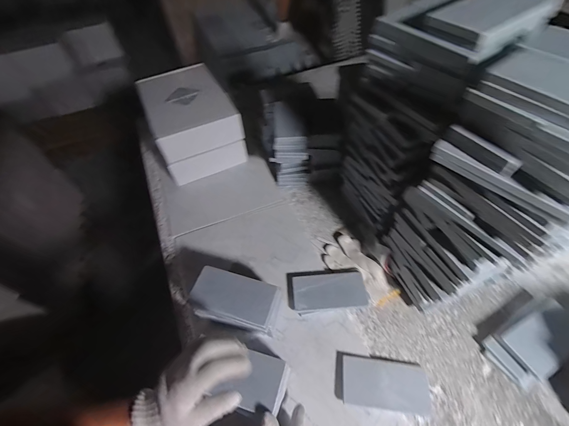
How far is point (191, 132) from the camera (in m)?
0.807
